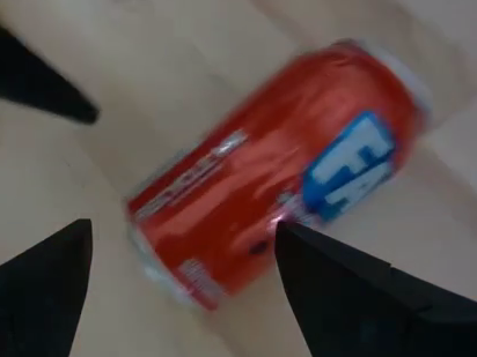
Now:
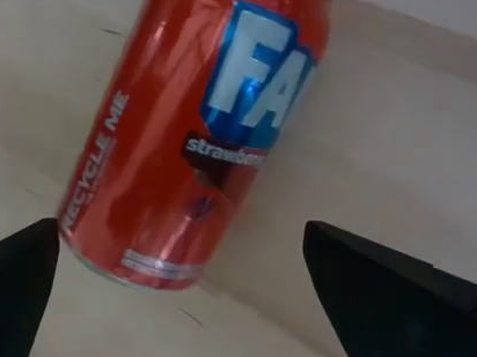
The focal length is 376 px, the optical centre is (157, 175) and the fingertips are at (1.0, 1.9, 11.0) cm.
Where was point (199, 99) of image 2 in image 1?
[302, 166]
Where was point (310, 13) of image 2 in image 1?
[406, 141]
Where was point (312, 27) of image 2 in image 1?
[402, 150]
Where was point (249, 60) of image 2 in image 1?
[354, 155]
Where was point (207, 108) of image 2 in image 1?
[308, 175]
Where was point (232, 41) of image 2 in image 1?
[346, 136]
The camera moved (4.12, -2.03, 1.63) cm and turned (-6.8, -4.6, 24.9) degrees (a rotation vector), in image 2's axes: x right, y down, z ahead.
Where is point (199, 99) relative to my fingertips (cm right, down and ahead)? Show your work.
Same point in image 1: (302, 166)
Lens distortion: small
Without the rotation = (302, 166) rotated by (6.8, 4.6, -24.9) degrees = (312, 51)
Parallax in x = 312 - 199 = 113 px
Pixels from centre = 312 - 157 = 155 px
Depth = (focal length * move right - pixels from centre * move ahead) / parallax = (376 * 4.12 - 155 * 1.63) / 113 = (1549.12 - 252.65) / 113 = 1296.47 / 113 = 11.5 cm
Right of the camera = (x - centre x) * depth / focal length = (199 - 157) * 11.5 / 376 = 1.3 cm
Down from the camera = (y - centre y) * depth / focal length = (99 - 175) * 11.5 / 376 = -2.3 cm
Offset = (right, down, depth) - fingertips = (1.3, -2.3, 11.5) - (1.0, 1.9, 11.0) = (0.3, -4.2, 0.5) cm
Would closing now pinch that exact spot? no
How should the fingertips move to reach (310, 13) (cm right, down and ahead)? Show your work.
Same point in image 1: (406, 141)
Lens distortion: small
Without the rotation = (406, 141) rotated by (6.8, 4.6, -24.9) degrees = (409, -26)
Parallax in x = 409 - 310 = 99 px
Pixels from centre = 409 - 157 = 252 px
Depth = (focal length * move right - pixels from centre * move ahead) / parallax = (376 * 4.12 - 252 * 1.63) / 99 = (1549.12 - 410.76) / 99 = 1138.36 / 99 = 11.5 cm
Right of the camera = (x - centre x) * depth / focal length = (310 - 157) * 11.5 / 376 = 4.7 cm
Down from the camera = (y - centre y) * depth / focal length = (13 - 175) * 11.5 / 376 = -5.0 cm
Offset = (right, down, depth) - fingertips = (4.7, -5.0, 11.5) - (1.0, 1.9, 11.0) = (3.7, -6.9, 0.5) cm
Would closing now pinch that exact spot? no
